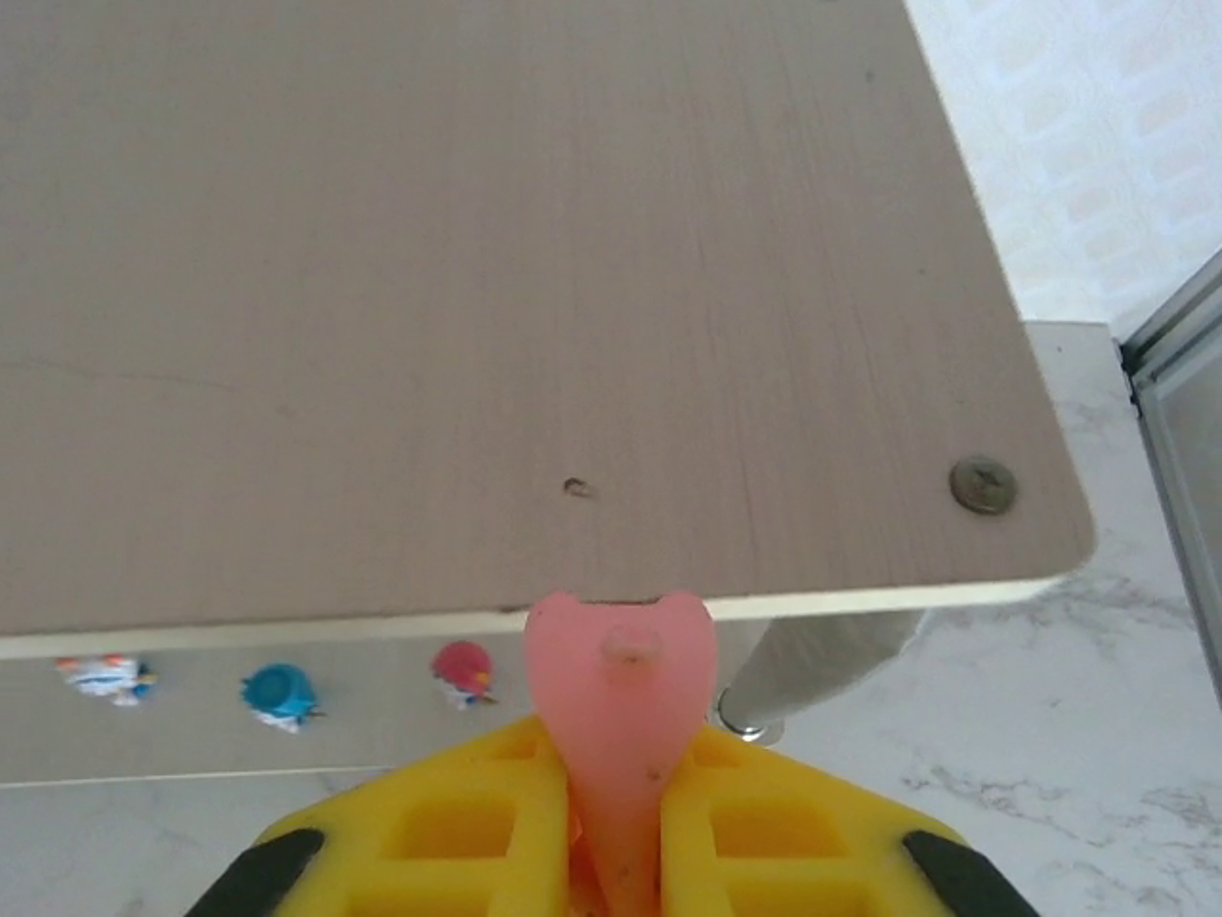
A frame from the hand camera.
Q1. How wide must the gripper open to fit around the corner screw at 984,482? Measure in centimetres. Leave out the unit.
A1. 1.3

